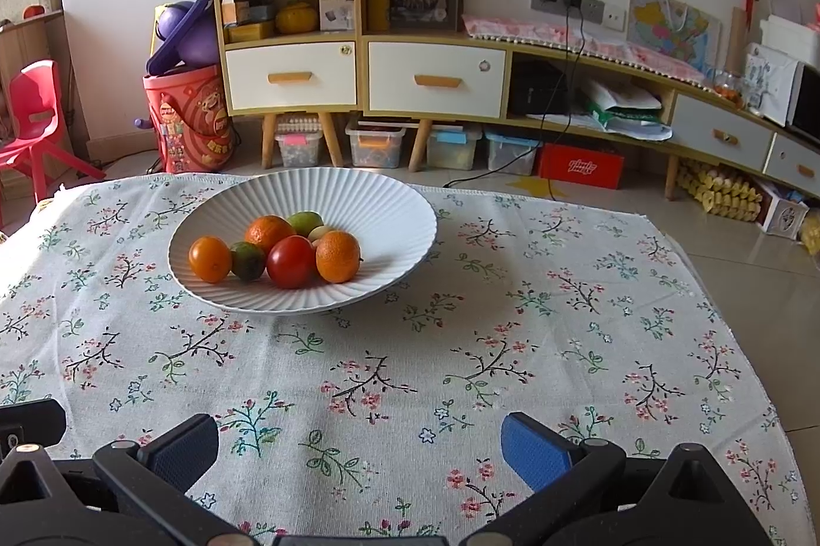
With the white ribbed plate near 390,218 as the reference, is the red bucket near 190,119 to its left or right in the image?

left

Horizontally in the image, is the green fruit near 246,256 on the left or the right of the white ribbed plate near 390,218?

left

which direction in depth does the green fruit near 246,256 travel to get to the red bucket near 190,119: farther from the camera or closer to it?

farther

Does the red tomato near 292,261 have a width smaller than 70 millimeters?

yes

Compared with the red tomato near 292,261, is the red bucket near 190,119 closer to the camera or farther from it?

farther

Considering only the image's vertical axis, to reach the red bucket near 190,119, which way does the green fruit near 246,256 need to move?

up

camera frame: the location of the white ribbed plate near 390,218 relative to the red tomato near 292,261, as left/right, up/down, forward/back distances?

right: 72 millimeters; up: 43 millimeters; forward: 58 millimeters

